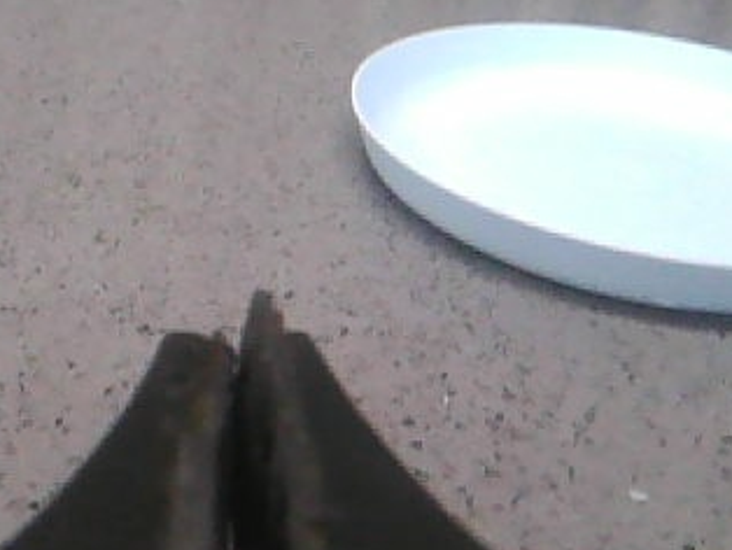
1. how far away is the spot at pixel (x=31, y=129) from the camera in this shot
Around 36.5 centimeters.
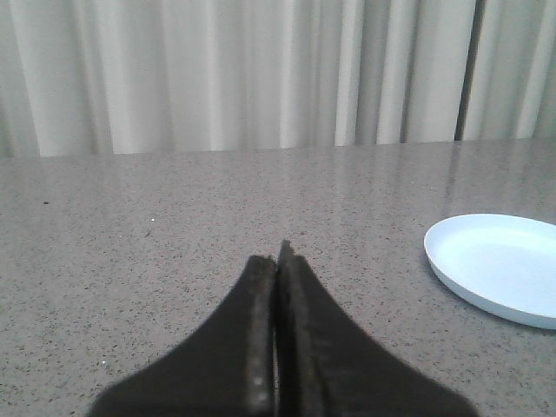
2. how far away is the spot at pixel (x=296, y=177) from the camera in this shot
Around 66.7 centimeters.
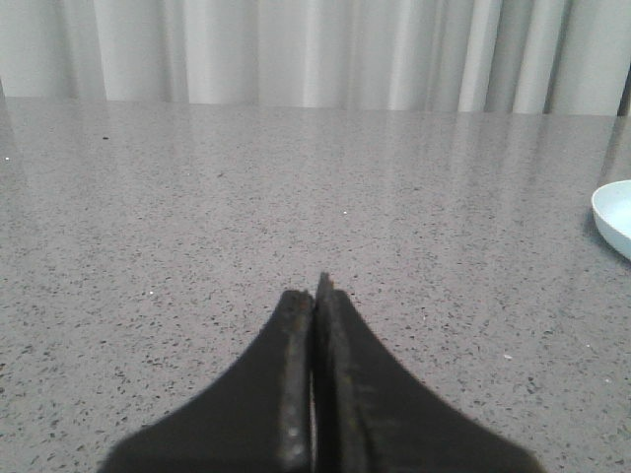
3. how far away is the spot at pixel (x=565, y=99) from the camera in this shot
Around 75.6 centimeters.
